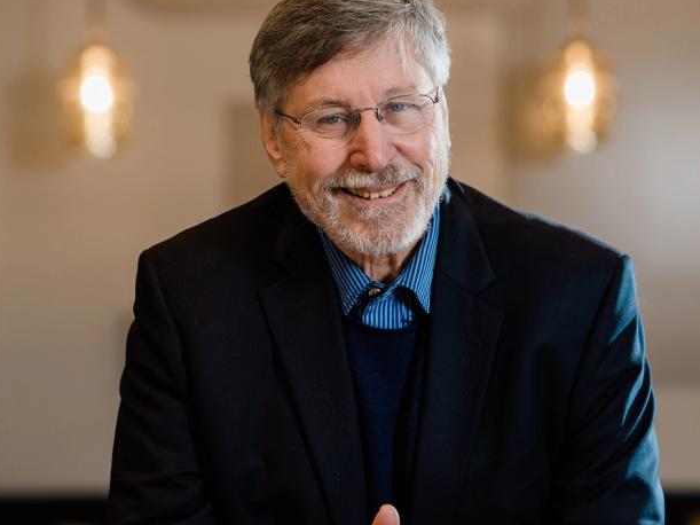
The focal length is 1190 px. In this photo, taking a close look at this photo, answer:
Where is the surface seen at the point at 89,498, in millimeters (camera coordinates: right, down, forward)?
(-1094, 990, 4999)

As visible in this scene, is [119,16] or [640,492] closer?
[640,492]

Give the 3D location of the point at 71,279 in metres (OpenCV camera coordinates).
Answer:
(-1.17, 0.07, 5.01)

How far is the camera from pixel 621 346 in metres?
1.59

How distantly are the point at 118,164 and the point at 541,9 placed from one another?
190cm

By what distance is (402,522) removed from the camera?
157 cm

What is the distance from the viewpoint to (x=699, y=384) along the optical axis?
5.03 m

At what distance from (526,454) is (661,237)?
366cm

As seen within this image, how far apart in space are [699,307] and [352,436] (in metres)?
3.80

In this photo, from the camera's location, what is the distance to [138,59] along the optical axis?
502 cm

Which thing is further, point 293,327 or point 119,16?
point 119,16

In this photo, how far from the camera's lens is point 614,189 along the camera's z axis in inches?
198

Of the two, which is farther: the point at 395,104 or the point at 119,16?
the point at 119,16

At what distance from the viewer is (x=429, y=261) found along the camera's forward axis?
5.54 feet

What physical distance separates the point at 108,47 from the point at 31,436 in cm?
170

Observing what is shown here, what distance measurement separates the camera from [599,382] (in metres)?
1.57

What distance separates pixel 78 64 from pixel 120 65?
0.50ft

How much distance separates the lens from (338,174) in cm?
160

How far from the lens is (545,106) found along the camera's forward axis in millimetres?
4605

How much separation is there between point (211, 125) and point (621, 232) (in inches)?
70.3

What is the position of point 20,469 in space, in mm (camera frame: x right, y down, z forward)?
(-1393, 873, 5025)
